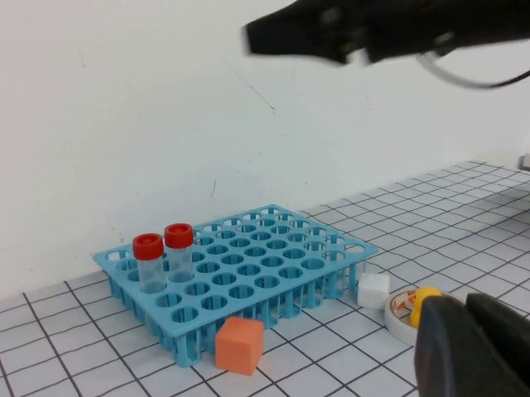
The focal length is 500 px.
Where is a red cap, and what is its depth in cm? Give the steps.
Position in the image: (179, 233)
Endpoints: (165, 236), (193, 236)
Apparent size = 193 - 165 = 28 px
Actual size ≈ 2.9 cm
Depth = focal length * actual size / apparent size = 500 * 2.9 / 28 = 51.8 cm
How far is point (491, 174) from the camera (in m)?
1.178
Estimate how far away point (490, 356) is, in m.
0.086
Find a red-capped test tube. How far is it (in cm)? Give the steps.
Position in the image: (147, 246)
Endpoints: (147, 233), (150, 293)
Apparent size = sqrt((150 - 147)^2 + (293 - 233)^2) = 60 px
Actual size ≈ 6.0 cm
Depth = focal length * actual size / apparent size = 500 * 6.0 / 60 = 50.0 cm
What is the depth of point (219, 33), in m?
0.684
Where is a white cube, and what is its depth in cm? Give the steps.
Position in the image: (374, 285)
Endpoints: (372, 309), (375, 273)
Apparent size = sqrt((375 - 372)^2 + (309 - 273)^2) = 36 px
Actual size ≈ 4.2 cm
Depth = focal length * actual size / apparent size = 500 * 4.2 / 36 = 58.3 cm
